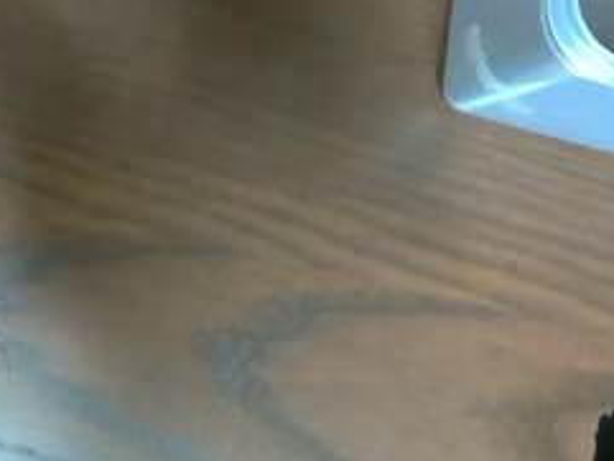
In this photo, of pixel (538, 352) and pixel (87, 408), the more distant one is pixel (538, 352).
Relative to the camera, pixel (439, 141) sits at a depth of 12.1 in.
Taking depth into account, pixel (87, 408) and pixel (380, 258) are 4.4 in apart.
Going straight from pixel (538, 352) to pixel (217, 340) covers 4.6 in.
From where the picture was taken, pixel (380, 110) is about 11.9 in away.
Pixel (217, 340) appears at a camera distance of 11.1 in.
